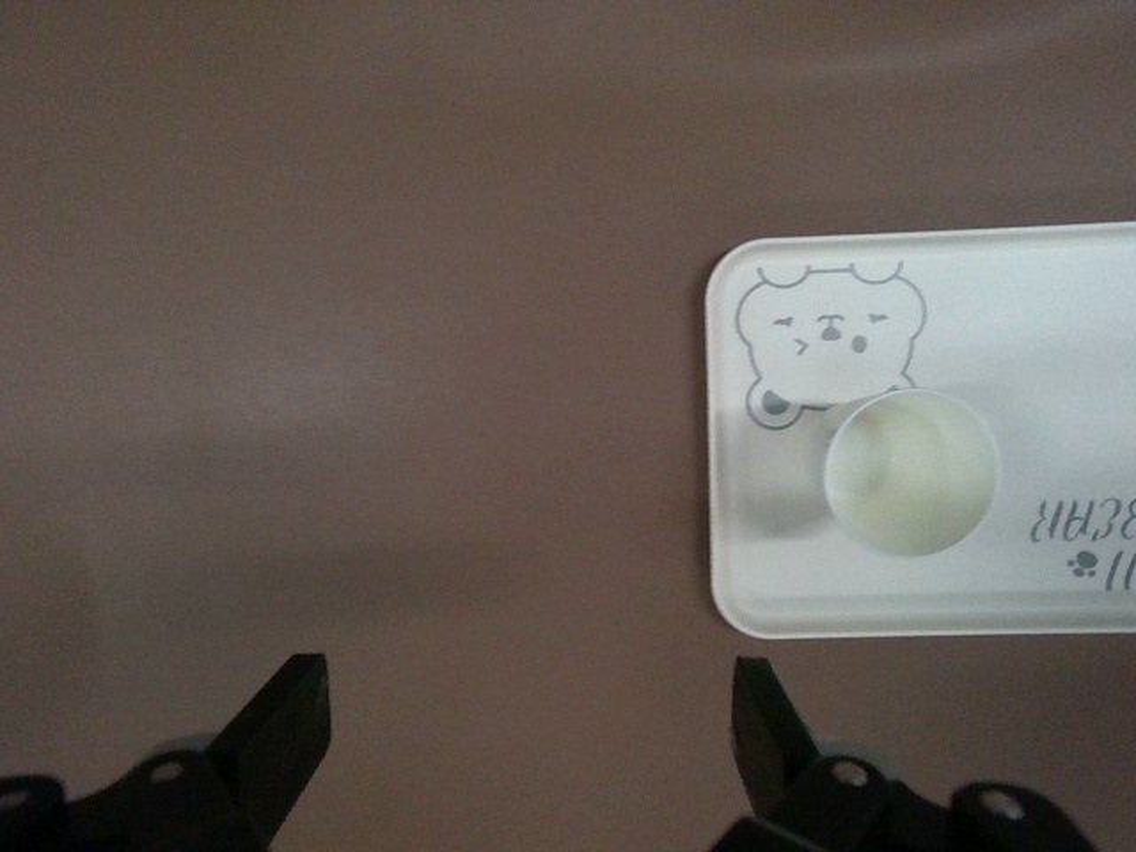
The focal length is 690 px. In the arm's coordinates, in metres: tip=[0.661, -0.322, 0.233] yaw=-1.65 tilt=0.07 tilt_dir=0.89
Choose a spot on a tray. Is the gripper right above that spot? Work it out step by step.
Tray: pixel (1012, 320)
Spot straight below the gripper: (580, 521)
Offset right in the picture: about 0.239 m
Offset up in the picture: about 0.109 m
Picture right, in the arm's axes = (cos(yaw), sin(yaw)) = (cos(-1.65), sin(-1.65)) = (-0.079, -0.997)
Picture up, in the arm's axes = (-sin(yaw), cos(yaw)) = (0.997, -0.079)
Move = offset right * picture right + offset up * picture up = 0.239 * (-0.079, -0.997) + 0.109 * (0.997, -0.079) = (0.090, -0.247) m
Goal = tip + move = (0.661, -0.322) + (0.090, -0.247) = (0.751, -0.569) m
Length of the move = sqrt(0.090^2 + (-0.247)^2) = 0.263 m
Lined up (within 0.02 m)? 0.263 >= 0.02, so no
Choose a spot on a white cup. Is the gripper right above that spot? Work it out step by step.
White cup: pixel (913, 453)
Spot straight below the gripper: (580, 521)
Offset right in the picture: about 0.187 m
Offset up in the picture: about 0.037 m
Picture right, in the arm's axes = (cos(yaw), sin(yaw)) = (cos(-1.65), sin(-1.65)) = (-0.079, -0.997)
Picture up, in the arm's axes = (-sin(yaw), cos(yaw)) = (0.997, -0.079)
Move = offset right * picture right + offset up * picture up = 0.187 * (-0.079, -0.997) + 0.037 * (0.997, -0.079) = (0.022, -0.189) m
Goal = tip + move = (0.661, -0.322) + (0.022, -0.189) = (0.683, -0.511) m
Length of the move = sqrt(0.022^2 + (-0.189)^2) = 0.190 m
Lined up (within 0.02 m)? 0.190 >= 0.02, so no
